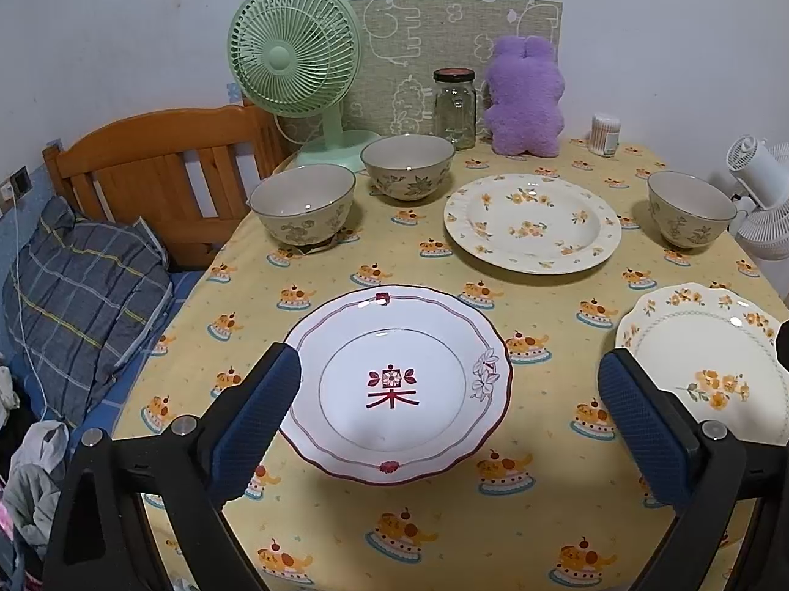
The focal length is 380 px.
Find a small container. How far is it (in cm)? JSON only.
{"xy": [452, 82], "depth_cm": 59.5}
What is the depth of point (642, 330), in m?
0.293
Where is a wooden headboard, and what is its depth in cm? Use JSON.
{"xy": [133, 156], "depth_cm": 70.3}
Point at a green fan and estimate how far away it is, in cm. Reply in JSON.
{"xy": [293, 41], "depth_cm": 42.4}
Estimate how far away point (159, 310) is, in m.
0.693
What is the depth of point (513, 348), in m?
0.311
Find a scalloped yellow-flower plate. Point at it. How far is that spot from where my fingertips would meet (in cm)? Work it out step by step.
Where the fingertips would meet: at (448, 338), depth ≈ 13.1 cm
Scalloped yellow-flower plate: at (521, 223), depth ≈ 46.1 cm
Ahead = object depth − fingertip depth = 46.1 − 13.1 = 33.0 cm
Right of the fingertips ≈ 9.0 cm
Down from the fingertips ≈ -5.6 cm
Straight-line distance = √(ahead² + right² + down²) = √(33.0² + 9.0² + (-5.6)²) = 34.7 cm
